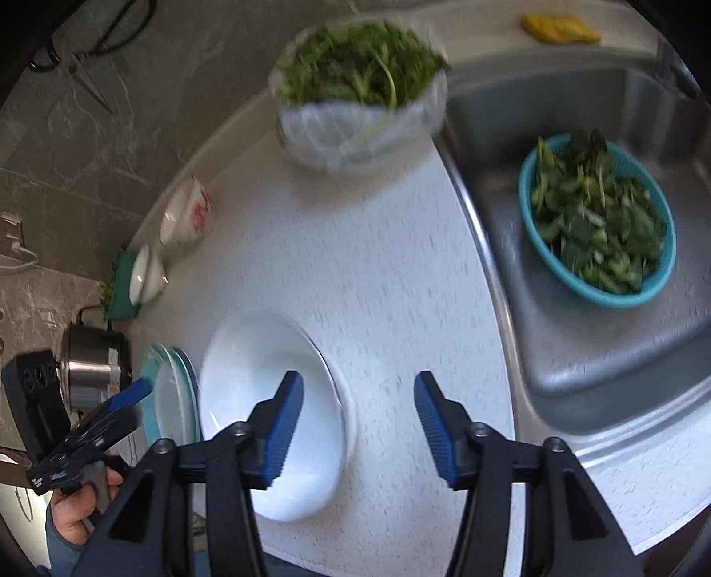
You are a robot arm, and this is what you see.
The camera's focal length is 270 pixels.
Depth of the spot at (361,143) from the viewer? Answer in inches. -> Around 7.3 in
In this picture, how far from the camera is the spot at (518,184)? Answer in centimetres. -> Around 27.7 cm
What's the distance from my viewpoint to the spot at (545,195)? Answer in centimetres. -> Around 26.9 cm
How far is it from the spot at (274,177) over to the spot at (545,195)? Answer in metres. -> Around 0.348 m
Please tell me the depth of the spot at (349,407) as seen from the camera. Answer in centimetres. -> Around 18.4 cm
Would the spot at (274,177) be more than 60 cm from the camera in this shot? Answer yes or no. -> No
